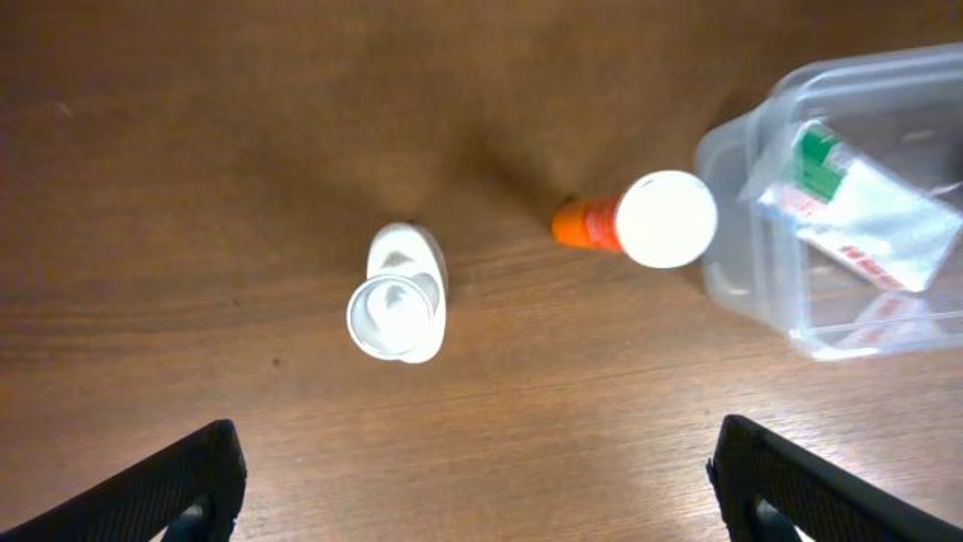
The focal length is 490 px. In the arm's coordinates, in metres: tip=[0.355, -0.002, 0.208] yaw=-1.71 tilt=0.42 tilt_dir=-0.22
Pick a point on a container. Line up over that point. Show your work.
Container: pixel (908, 142)
Going straight down, the gripper lands at: (469, 311)
Gap right in the picture ≈ 0.285 m
Gap up in the picture ≈ 0.113 m
Picture right, in the arm's axes = (cos(yaw), sin(yaw)) = (cos(-1.71), sin(-1.71)) = (-0.139, -0.990)
Picture up, in the arm's axes = (-sin(yaw), cos(yaw)) = (0.990, -0.139)
Move = gap right * picture right + gap up * picture up = 0.285 * (-0.139, -0.990) + 0.113 * (0.990, -0.139) = (0.072, -0.298) m
Target = tip + move = (0.355, -0.002) + (0.072, -0.298) = (0.427, -0.300) m
Distance to move = sqrt(0.072^2 + (-0.298)^2) = 0.307 m
Lined up already (within 0.02 m)? 0.307 >= 0.02, so no
